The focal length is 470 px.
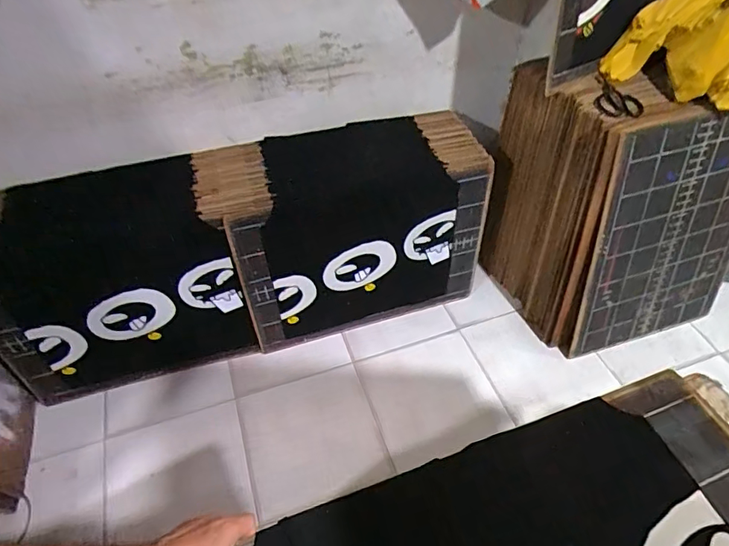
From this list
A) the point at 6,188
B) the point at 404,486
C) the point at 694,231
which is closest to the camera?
the point at 404,486

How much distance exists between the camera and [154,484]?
1.40 m

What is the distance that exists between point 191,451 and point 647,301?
1.56 meters

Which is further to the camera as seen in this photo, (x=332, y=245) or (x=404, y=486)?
(x=332, y=245)

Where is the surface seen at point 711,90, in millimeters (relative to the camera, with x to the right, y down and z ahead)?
(872, -460, 1187)

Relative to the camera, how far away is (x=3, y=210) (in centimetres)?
125.1

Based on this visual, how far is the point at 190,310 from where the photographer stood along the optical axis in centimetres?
145.4

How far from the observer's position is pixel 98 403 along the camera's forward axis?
60.50 inches

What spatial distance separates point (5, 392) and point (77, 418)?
0.701 feet

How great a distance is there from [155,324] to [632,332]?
5.223 feet

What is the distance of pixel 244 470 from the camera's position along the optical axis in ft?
4.61

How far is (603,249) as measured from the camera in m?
1.39

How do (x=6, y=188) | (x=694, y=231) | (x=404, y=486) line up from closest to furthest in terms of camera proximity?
(x=404, y=486) < (x=6, y=188) < (x=694, y=231)

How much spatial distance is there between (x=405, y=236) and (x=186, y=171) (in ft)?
2.22

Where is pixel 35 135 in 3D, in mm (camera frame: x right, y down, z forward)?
(-851, -357, 1223)

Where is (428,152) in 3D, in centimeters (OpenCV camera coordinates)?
(19.8, -37.5, 147.2)

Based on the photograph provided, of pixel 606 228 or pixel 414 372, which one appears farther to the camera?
pixel 414 372

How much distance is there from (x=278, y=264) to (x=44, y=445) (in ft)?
2.98

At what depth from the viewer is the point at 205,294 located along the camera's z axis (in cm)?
143.4

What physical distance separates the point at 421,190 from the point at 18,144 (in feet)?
3.60

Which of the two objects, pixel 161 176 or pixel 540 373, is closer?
pixel 161 176

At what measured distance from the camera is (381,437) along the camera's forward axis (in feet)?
4.92

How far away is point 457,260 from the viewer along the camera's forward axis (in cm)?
165.8
